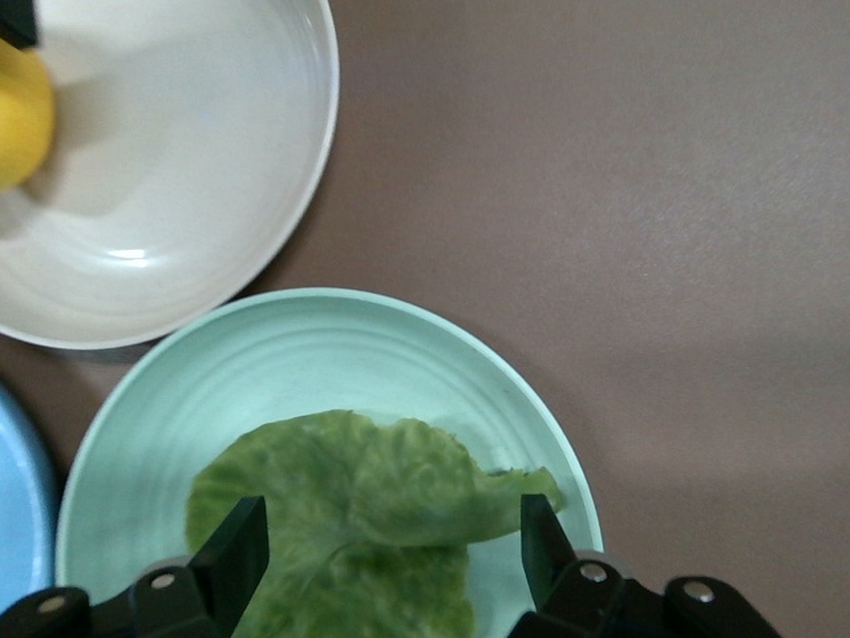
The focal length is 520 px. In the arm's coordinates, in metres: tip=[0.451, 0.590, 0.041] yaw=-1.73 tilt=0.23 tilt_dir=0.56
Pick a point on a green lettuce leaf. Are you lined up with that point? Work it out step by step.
Green lettuce leaf: at (376, 508)
Spot straight below the gripper: (400, 499)
Offset right in the image ≈ -0.009 m
Offset up in the image ≈ -0.003 m
Image right, in the arm's axes = (cos(yaw), sin(yaw)) = (cos(-1.73), sin(-1.73)) = (-0.159, -0.987)
Image up, in the arm's axes = (-sin(yaw), cos(yaw)) = (0.987, -0.159)
Move = offset right · image right + offset up · image up = -0.009 · (-0.159, -0.987) + (-0.003) · (0.987, -0.159) = (-0.002, 0.009) m
Target = tip + move = (0.451, 0.590) + (-0.002, 0.009) = (0.449, 0.599) m
Distance to move = √((-0.002)² + 0.009²) = 0.009 m
Lined up (within 0.02 m)? 0.009 < 0.02, so yes
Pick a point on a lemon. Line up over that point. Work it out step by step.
Lemon: at (28, 112)
Spot straight below the gripper: (400, 499)
Offset right in the image ≈ -0.144 m
Offset up in the image ≈ 0.145 m
Image right, in the arm's axes = (cos(yaw), sin(yaw)) = (cos(-1.73), sin(-1.73)) = (-0.159, -0.987)
Image up, in the arm's axes = (-sin(yaw), cos(yaw)) = (0.987, -0.159)
Move = offset right · image right + offset up · image up = -0.144 · (-0.159, -0.987) + 0.145 · (0.987, -0.159) = (0.166, 0.119) m
Target = tip + move = (0.451, 0.590) + (0.166, 0.119) = (0.617, 0.709) m
Distance to move = √(0.166² + 0.119²) = 0.204 m
Lined up already (within 0.02 m)? 0.204 ≥ 0.02, so no
